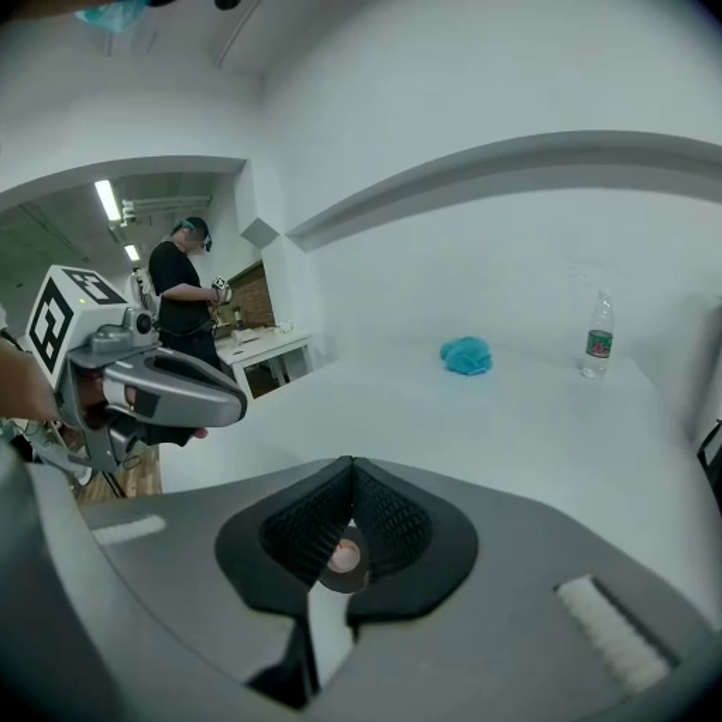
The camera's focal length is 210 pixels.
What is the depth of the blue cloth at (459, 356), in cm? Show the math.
Physical size ~ 14.3 cm
Opposite edges: (440, 356), (490, 356)
Size in pixels = 490 - 440 = 50 px
Depth = focal length * physical size / size in pixels = 210 * 14.3 / 50 = 60.1 cm
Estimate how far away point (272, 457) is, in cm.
36.5
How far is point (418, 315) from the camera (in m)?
1.042
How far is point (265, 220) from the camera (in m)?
1.274
